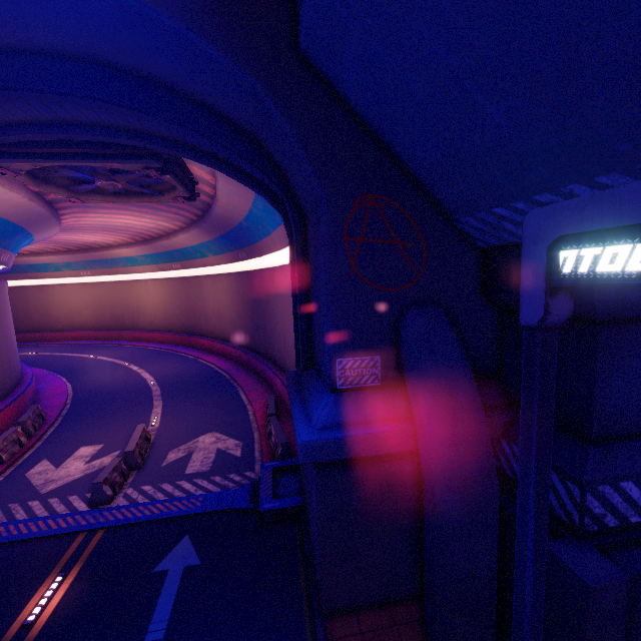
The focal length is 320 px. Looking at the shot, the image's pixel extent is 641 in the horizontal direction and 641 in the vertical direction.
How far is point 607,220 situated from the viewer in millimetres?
2127

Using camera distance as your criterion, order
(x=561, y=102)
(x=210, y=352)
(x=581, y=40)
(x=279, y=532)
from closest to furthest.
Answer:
(x=581, y=40) < (x=561, y=102) < (x=279, y=532) < (x=210, y=352)

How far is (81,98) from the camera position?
7266 mm

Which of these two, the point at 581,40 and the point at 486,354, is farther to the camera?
the point at 486,354

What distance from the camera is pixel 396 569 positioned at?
6.60 metres

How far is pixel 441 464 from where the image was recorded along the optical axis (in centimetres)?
529

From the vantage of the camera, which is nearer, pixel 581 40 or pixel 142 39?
pixel 581 40

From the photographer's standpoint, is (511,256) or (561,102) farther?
(511,256)

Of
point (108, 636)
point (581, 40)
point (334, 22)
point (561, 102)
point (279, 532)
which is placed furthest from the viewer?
point (279, 532)

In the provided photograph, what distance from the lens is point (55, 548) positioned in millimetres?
8727

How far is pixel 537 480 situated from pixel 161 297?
4069 centimetres

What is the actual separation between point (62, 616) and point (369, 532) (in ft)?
22.6

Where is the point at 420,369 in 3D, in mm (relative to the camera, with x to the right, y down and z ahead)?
(1804, 879, 5801)

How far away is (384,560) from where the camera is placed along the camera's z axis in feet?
21.4

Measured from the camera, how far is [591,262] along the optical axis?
2.29 m

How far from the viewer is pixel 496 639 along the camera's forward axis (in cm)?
584

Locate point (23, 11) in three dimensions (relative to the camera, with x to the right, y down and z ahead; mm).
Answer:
(-5465, -5686, 5898)

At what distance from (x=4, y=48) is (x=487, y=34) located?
9.67 m

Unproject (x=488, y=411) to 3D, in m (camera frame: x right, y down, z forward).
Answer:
(3.35, 1.81, 6.39)

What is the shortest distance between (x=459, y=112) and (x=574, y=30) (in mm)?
1532

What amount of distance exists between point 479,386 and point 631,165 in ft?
15.1

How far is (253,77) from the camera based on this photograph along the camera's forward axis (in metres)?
5.45

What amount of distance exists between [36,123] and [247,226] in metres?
10.5
